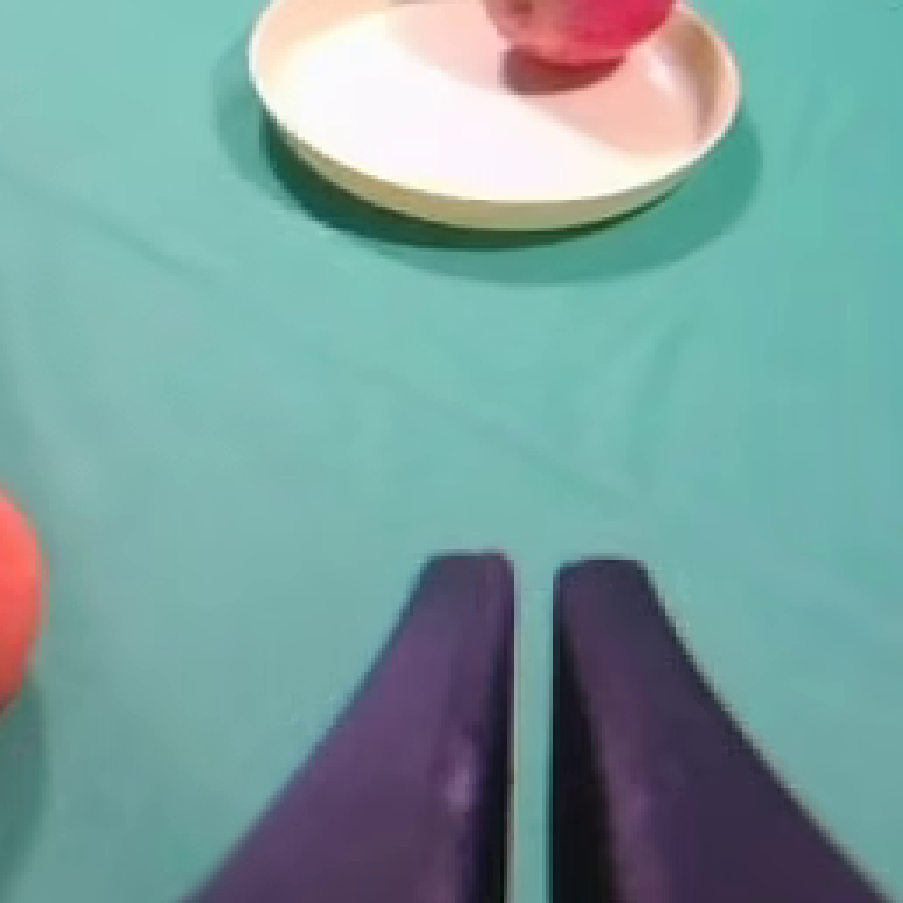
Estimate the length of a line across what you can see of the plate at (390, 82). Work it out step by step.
Physical size ≈ 18.0 cm
Edges: (254, 28), (705, 154)
Size in the image = √((705 − 254)² + (154 − 28)²) = 468 px
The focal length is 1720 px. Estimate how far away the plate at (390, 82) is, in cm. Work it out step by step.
Depth = focal length × physical size ÷ size in the image = 1720 × 18.0 ÷ 468 = 66.2 cm
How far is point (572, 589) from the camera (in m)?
0.110
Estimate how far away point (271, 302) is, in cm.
56.3
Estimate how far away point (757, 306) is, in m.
0.583
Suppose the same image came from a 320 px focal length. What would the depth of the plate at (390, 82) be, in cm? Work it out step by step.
Depth = focal length × physical size ÷ size in the image = 320 × 18.0 ÷ 468 = 12.3 cm
